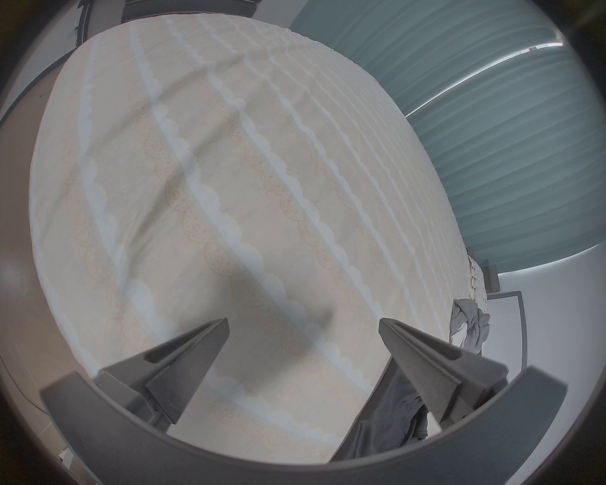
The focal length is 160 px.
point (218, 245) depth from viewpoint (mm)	109
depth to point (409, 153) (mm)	469
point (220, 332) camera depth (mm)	78
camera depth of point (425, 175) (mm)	536
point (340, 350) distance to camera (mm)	143
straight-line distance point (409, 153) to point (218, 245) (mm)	649
